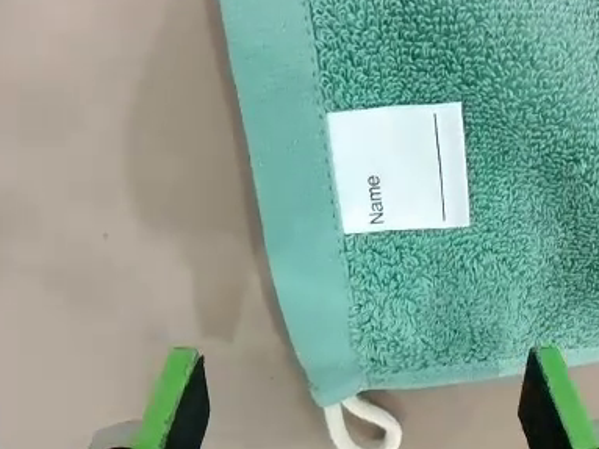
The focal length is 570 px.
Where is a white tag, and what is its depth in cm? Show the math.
Position in the image: (401, 168)
Endpoints: (334, 173), (465, 163)
Size in the image = sqrt((465 - 334)^2 + (173 - 163)^2) = 131 px
Real size: about 3.1 cm
Depth = focal length * real size / size in the image = 570 * 3.1 / 131 = 13.5 cm
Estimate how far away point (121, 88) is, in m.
0.12
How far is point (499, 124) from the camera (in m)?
0.13
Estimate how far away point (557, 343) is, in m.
0.16
